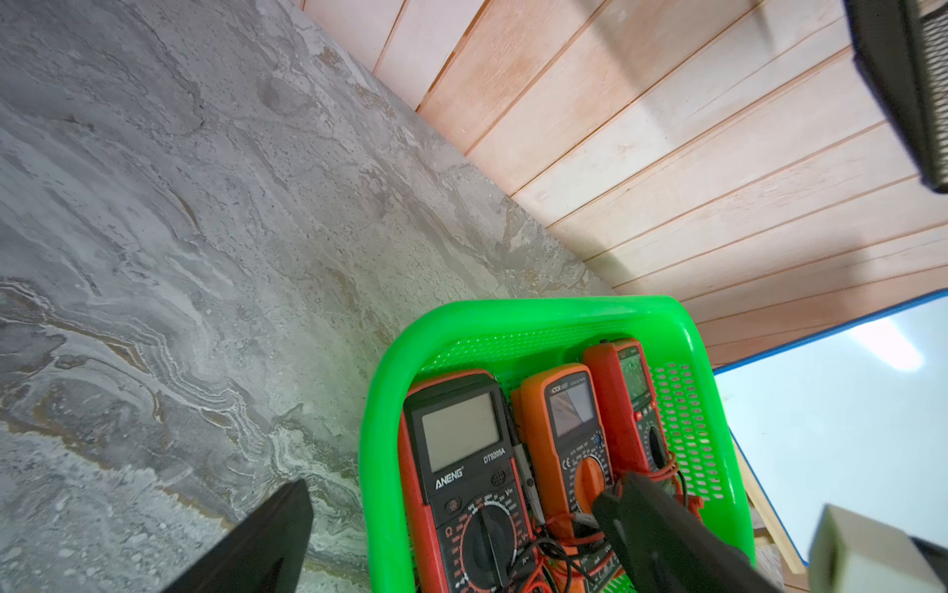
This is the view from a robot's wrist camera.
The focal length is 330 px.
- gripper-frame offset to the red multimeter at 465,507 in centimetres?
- 0.0 centimeters to the left / 11.6 centimeters down / 7.1 centimeters forward
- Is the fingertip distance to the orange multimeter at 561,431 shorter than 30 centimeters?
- yes
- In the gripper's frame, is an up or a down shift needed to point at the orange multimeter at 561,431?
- down
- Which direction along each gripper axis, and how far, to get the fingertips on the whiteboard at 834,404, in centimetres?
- 36.7 centimeters to the right / 14.5 centimeters down / 18.9 centimeters forward
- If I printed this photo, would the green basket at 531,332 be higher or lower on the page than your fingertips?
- higher
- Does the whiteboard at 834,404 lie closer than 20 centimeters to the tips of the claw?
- no
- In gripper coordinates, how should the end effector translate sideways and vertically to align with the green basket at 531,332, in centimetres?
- 4.4 centimeters to the right / 2.9 centimeters down
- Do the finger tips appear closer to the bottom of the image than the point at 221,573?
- no
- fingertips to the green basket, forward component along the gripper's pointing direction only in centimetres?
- 12.8 centimeters
